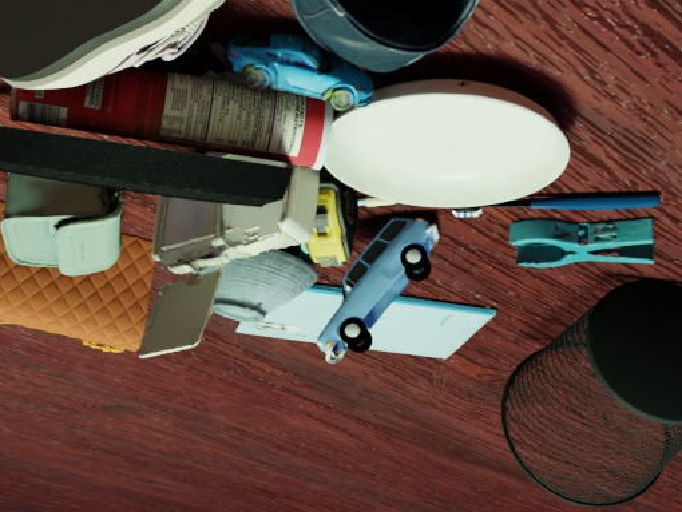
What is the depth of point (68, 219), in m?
1.061
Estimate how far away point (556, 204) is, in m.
1.014
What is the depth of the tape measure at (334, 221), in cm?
100.6
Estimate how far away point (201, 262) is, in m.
0.934
